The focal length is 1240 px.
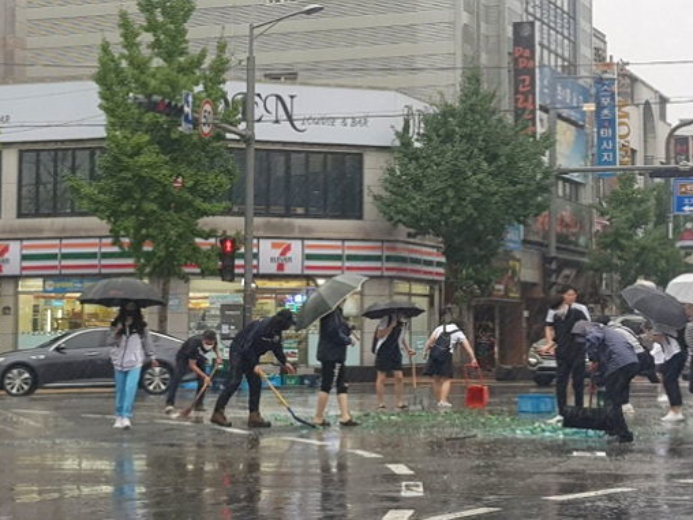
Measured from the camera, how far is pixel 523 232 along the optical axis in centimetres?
4347

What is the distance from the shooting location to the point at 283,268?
34711mm

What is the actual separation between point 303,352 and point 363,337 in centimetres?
185

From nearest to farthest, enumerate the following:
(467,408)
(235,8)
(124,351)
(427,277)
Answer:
(124,351) → (467,408) → (427,277) → (235,8)

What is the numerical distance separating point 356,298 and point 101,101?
900 cm

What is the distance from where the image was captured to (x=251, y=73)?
27.6 metres

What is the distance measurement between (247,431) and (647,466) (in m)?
5.23

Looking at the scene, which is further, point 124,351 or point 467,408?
point 467,408

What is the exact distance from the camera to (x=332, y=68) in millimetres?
41748

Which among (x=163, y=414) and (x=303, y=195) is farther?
(x=303, y=195)

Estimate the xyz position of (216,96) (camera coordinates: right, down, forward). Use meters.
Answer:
(-3.26, -4.10, 30.95)

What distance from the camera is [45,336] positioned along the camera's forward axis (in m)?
34.7

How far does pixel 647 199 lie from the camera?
46.4 m

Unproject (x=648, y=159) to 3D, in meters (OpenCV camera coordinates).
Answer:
(15.03, -5.02, 61.60)

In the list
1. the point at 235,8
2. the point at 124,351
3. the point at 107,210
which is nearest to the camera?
the point at 124,351

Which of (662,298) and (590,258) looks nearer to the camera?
(662,298)

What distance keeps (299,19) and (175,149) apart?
13.4m

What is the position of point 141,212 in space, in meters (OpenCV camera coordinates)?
(-5.08, -1.18, 30.57)

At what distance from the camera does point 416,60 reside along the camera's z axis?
133 ft

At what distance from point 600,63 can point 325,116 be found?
71.4ft

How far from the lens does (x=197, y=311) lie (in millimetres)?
34701

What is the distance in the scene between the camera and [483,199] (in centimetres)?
3480

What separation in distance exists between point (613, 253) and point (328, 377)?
32792 millimetres
